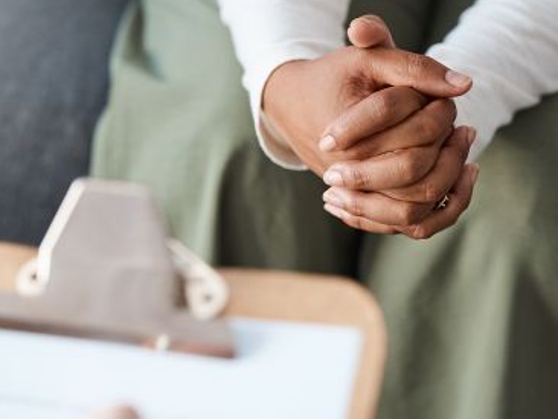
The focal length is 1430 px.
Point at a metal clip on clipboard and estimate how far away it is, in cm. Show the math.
Location: (116, 278)
Endpoints: (25, 265), (226, 299)
Size in the image = sqrt((226 - 25)**2 + (299 - 265)**2) = 204 px
Physical size ~ 9.3 cm
Distance = focal length * physical size / size in the image = 1430 * 9.3 / 204 = 65.2 cm
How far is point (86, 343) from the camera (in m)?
0.64
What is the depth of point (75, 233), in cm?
66.0
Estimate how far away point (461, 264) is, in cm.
75.6
